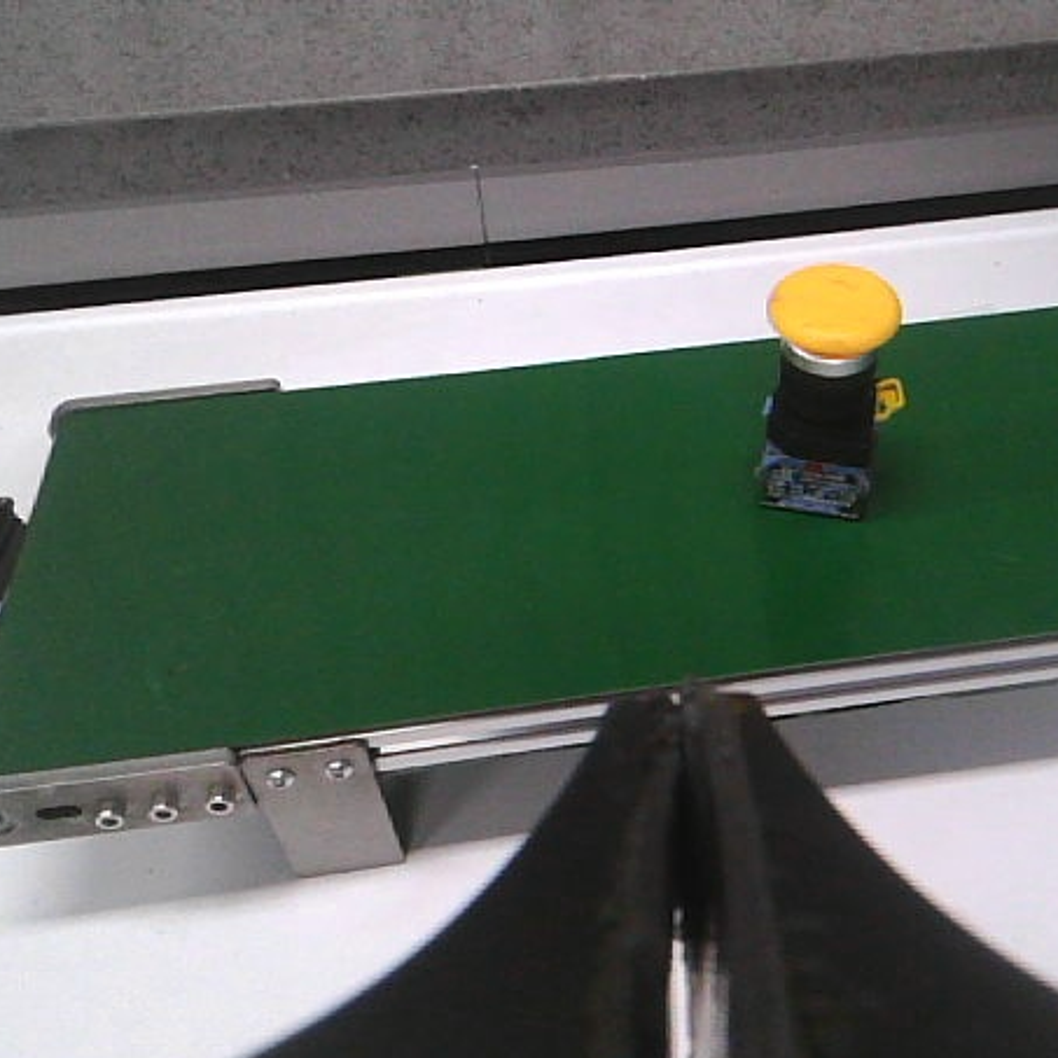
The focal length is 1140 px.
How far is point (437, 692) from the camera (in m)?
0.321
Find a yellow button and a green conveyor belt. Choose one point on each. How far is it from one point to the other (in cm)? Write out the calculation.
Yellow button: at (830, 309), depth ≈ 32.6 cm
Green conveyor belt: at (316, 561), depth ≈ 35.5 cm
Difference in the image plane ≈ 17.2 cm
Depth difference = 35.5 − 32.6 = 2.9 cm
Straight-line distance = √(difference in the image plane² + depth difference²) = √(17.2² + 2.9²) = 17.4 cm
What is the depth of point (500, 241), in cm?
58.3
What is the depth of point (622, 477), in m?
0.379
